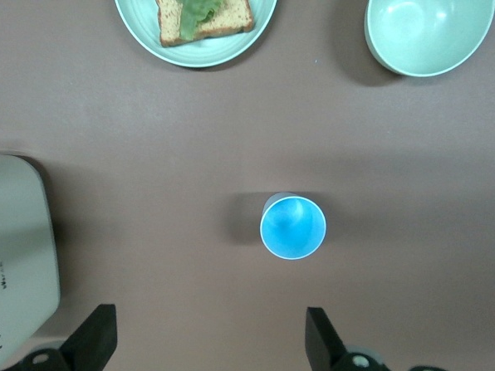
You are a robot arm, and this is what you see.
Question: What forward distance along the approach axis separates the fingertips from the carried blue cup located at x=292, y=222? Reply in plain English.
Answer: The fingertips would come level with the carried blue cup located at x=292, y=222 after a forward move of 0.29 m.

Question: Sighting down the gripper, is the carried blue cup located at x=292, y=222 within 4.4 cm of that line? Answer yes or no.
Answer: no

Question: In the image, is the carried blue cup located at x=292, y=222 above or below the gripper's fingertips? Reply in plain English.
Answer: The carried blue cup located at x=292, y=222 appears above the gripper's fingertips in the image.

